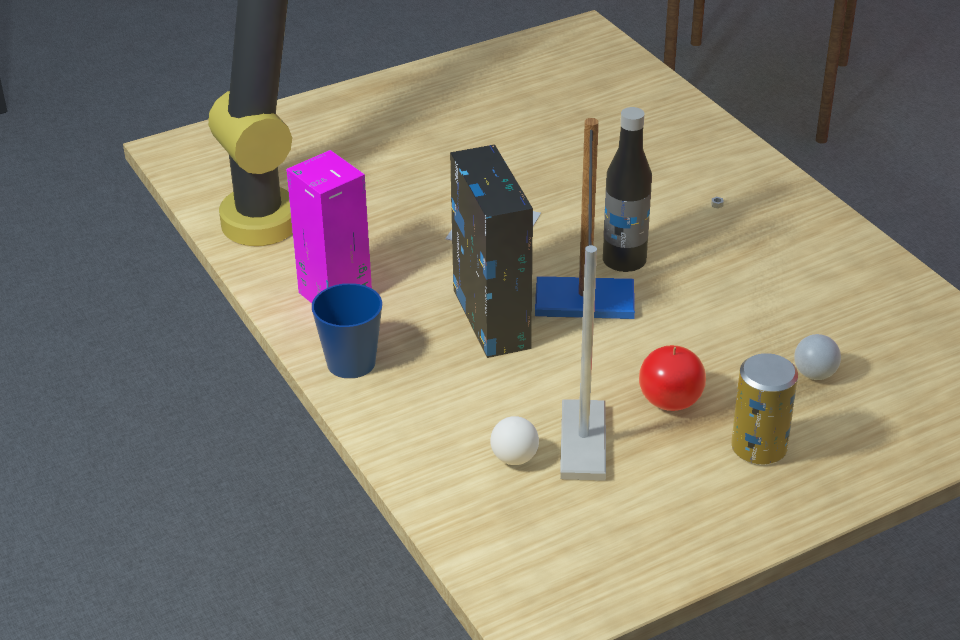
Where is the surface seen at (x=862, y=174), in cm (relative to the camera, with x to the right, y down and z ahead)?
(89.0, -33.8, 385.8)

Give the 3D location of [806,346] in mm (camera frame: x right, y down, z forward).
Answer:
(400, 32, 2034)

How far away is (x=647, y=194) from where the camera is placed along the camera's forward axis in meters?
2.175

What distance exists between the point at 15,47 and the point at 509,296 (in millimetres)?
2722

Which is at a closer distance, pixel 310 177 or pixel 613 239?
pixel 310 177

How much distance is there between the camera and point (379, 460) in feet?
6.414

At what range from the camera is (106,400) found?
325.8cm

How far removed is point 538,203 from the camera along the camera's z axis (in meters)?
2.369

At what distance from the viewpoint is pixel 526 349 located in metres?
2.111

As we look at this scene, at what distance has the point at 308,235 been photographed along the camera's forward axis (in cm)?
211.5

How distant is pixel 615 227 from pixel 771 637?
922 millimetres

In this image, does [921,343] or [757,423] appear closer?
[757,423]

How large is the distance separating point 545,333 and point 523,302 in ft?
0.299

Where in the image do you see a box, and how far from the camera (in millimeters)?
[492,250], 1997 millimeters

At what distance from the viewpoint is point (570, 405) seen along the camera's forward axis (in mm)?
2006

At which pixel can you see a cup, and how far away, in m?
(348, 328), 2.005 m

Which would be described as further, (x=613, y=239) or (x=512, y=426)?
(x=613, y=239)

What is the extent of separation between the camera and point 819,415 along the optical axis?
201.0 cm

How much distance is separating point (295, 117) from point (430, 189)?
0.959ft
